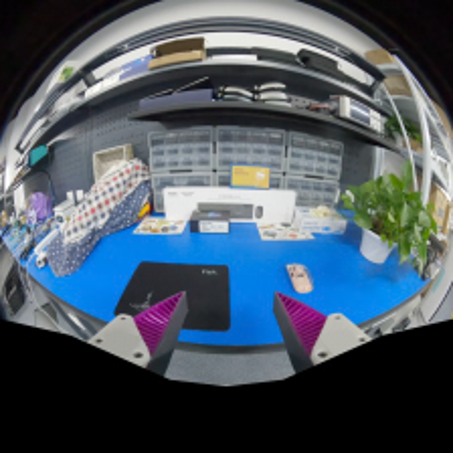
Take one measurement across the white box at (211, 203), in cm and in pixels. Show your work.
True size ≈ 53.7 cm
Endpoints: (164, 202), (293, 206)
Size in pixels = sqrt((293 - 164)^2 + (206 - 202)^2) = 129 px
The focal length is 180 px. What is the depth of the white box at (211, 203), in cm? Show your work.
Distance from the camera = focal length * true size / size in pixels = 180 * 53.7 / 129 = 74.9 cm
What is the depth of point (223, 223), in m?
0.631
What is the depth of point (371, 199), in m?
0.452
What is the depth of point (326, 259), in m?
0.494
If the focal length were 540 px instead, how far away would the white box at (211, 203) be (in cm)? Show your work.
Distance from the camera = focal length * true size / size in pixels = 540 * 53.7 / 129 = 224.8 cm
